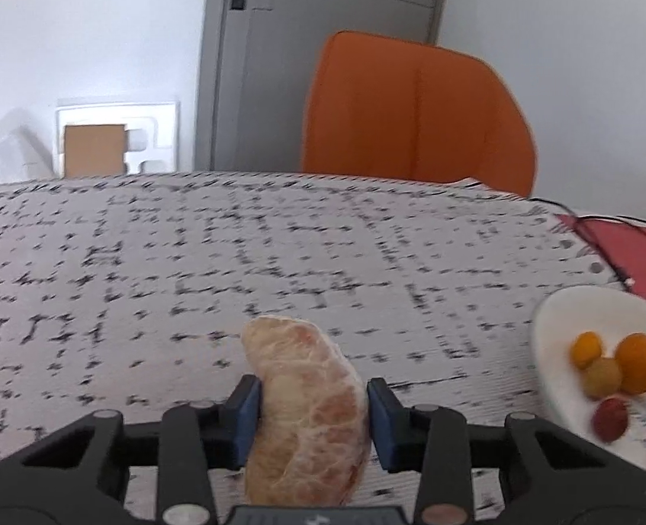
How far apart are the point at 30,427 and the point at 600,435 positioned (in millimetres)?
291

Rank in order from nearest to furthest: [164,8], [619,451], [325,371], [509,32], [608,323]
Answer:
[325,371] < [619,451] < [608,323] < [509,32] < [164,8]

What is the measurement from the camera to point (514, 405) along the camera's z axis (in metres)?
0.222

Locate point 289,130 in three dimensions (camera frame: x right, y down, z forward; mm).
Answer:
(-124, -500, 1611)

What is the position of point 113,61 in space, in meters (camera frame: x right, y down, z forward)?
(-0.728, -0.715, 1.309)

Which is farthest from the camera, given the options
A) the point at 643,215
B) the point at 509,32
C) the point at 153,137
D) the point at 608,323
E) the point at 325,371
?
the point at 153,137

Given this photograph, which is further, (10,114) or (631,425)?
(10,114)

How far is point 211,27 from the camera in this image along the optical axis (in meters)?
1.333

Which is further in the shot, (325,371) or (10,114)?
(10,114)

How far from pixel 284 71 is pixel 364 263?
1370 mm

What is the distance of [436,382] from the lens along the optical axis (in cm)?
22.9

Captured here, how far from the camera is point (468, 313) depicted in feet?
0.951

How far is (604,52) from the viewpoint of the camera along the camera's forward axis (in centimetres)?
81.9

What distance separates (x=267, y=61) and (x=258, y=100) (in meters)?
0.148

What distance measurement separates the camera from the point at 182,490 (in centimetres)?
6.3

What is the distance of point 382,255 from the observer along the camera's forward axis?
1.090ft

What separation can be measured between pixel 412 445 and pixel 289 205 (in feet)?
1.014

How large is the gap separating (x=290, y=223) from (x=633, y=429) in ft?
0.954

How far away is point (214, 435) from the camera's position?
0.306 feet

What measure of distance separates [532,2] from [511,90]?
0.294 m

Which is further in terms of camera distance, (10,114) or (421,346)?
(10,114)

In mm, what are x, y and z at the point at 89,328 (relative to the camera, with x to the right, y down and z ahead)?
(-129, 35, 218)

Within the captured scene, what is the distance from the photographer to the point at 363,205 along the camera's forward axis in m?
0.405
